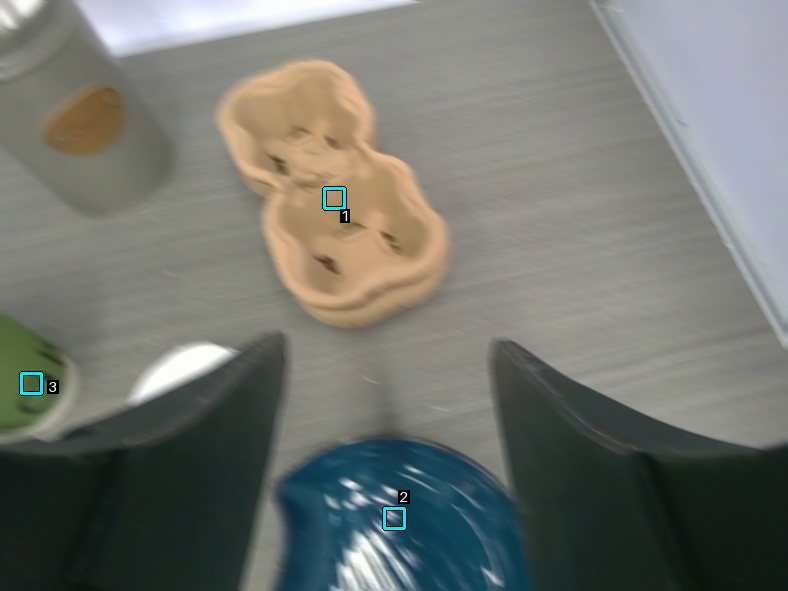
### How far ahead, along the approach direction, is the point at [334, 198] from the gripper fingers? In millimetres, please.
179mm.

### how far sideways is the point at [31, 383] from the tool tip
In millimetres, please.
Left by 224mm.

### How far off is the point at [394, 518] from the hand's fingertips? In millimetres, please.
154mm.

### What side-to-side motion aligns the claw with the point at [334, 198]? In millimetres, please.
Left by 40mm.

